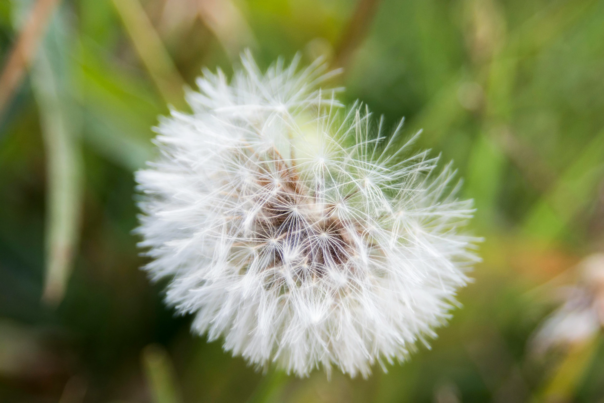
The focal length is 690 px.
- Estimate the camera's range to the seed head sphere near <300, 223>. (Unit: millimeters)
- Estimated at 80 millimeters.
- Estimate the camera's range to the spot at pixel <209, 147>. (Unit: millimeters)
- Estimated at 85 millimeters.
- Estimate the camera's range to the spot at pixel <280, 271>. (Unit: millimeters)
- Estimated at 80 millimeters.
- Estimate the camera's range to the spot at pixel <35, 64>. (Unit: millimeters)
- Estimated at 108 millimeters.
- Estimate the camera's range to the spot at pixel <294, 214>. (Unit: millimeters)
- Estimated at 80 millimeters.
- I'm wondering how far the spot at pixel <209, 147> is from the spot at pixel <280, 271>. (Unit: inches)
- I'd say 0.7 inches.
